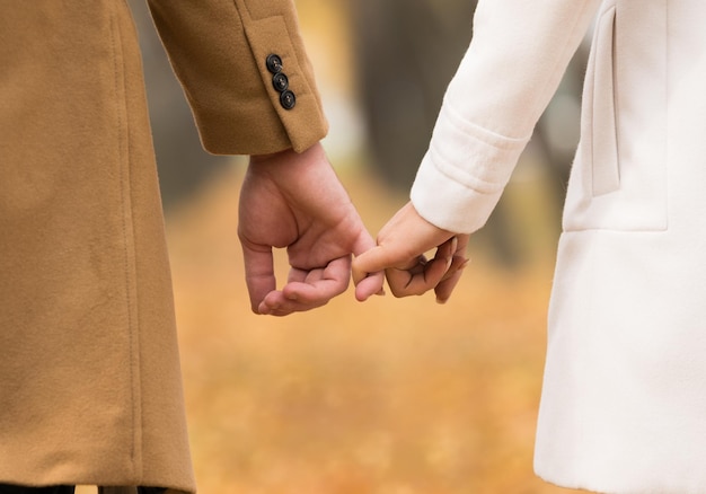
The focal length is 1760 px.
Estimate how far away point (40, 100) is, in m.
1.33
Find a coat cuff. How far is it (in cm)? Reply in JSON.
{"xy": [462, 174], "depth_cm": 143.2}
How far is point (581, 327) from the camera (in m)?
1.40
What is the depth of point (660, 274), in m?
1.35
